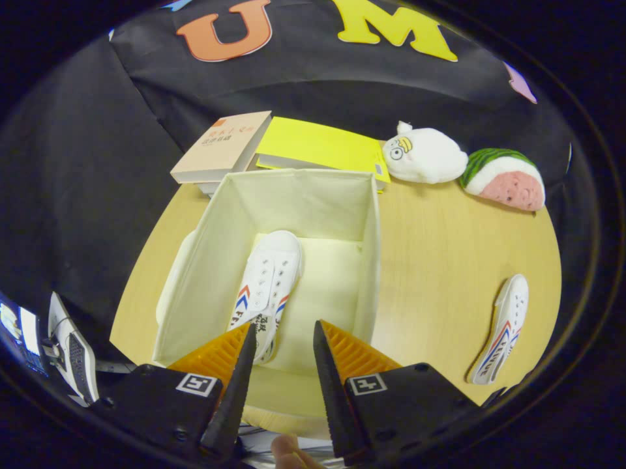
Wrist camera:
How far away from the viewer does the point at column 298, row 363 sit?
Somewhere near 23.6 centimetres.
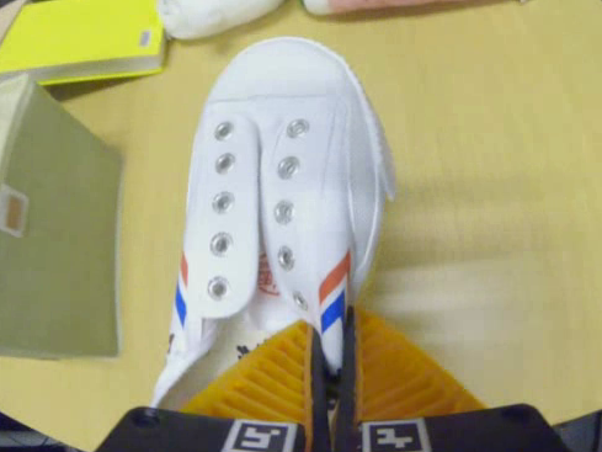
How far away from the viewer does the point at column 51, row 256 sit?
Somewhere near 28.7 centimetres.
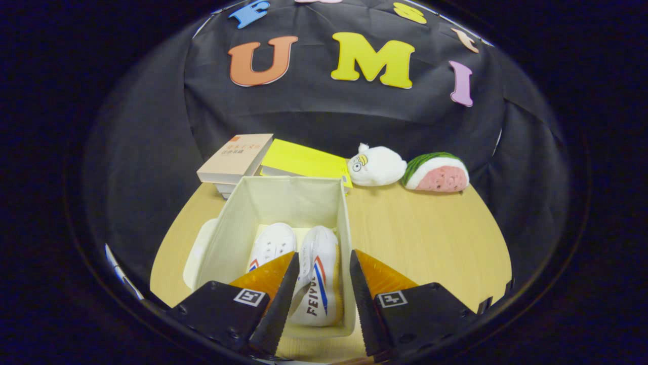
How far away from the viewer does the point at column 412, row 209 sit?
Somewhere near 44.0 centimetres.
